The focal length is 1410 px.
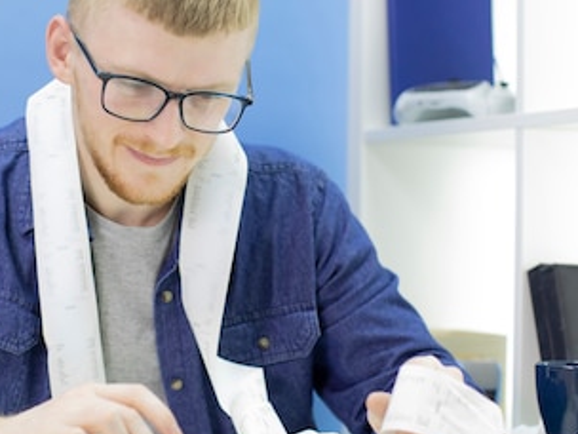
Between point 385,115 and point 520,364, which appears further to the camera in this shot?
point 385,115

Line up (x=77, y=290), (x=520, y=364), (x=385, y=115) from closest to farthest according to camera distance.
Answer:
1. (x=77, y=290)
2. (x=520, y=364)
3. (x=385, y=115)

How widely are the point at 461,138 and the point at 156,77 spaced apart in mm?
1042

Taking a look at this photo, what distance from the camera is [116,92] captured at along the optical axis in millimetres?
1703

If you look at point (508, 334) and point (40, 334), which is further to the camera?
point (508, 334)

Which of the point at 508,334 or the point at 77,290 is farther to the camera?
the point at 508,334

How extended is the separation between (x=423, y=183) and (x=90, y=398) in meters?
1.52

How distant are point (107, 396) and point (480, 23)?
162 centimetres

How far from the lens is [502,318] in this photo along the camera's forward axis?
9.12ft

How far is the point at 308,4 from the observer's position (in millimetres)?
2877

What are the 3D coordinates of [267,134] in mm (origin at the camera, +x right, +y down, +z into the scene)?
(-44, -166, 2820)

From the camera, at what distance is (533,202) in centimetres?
229

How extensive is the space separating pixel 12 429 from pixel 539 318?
115 cm

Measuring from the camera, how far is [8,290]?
1.85 meters

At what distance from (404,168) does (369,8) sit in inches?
12.2

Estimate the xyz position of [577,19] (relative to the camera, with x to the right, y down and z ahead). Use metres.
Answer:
(0.48, -0.33, 2.38)

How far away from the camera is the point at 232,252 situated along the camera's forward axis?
194 cm

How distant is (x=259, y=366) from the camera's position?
1.97 m

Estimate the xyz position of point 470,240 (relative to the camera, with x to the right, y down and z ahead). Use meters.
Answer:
(0.35, 0.05, 2.75)

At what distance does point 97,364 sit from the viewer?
6.02ft

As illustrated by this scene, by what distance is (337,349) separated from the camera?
1951 mm

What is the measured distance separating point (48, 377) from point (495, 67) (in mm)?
1242

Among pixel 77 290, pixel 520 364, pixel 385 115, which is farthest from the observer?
pixel 385 115
